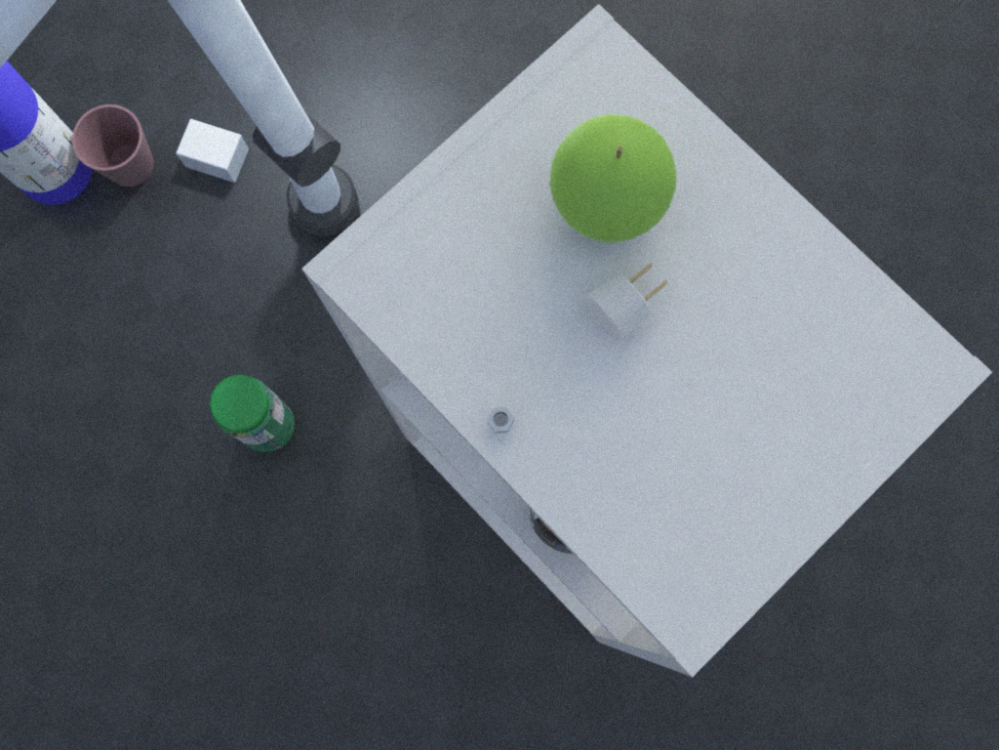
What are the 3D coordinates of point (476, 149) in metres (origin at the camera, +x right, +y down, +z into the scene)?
(-0.013, -0.129, 0.650)

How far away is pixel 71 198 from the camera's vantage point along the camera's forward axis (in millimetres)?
1326

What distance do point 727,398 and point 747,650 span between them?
0.675 meters

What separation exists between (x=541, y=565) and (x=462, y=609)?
0.322 ft

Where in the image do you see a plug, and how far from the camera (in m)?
(620, 304), 0.605 m

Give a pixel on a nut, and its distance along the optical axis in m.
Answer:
(506,414), 0.612 m

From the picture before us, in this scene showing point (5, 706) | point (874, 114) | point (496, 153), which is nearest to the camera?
point (496, 153)

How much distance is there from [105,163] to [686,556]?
97.5 centimetres

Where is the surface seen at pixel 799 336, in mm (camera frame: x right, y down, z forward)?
(166, -21, 626)

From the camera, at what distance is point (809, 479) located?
0.610 m

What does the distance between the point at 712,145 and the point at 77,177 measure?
2.945 ft

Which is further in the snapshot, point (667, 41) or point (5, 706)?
point (667, 41)

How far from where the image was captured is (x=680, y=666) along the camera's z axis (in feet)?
1.969

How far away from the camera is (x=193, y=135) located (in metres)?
1.297

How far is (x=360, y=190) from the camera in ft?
4.350

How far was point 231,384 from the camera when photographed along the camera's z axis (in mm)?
1136

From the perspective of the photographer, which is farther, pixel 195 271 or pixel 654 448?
pixel 195 271

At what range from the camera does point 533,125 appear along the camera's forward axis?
65.3 centimetres

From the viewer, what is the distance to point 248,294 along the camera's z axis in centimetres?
130.2
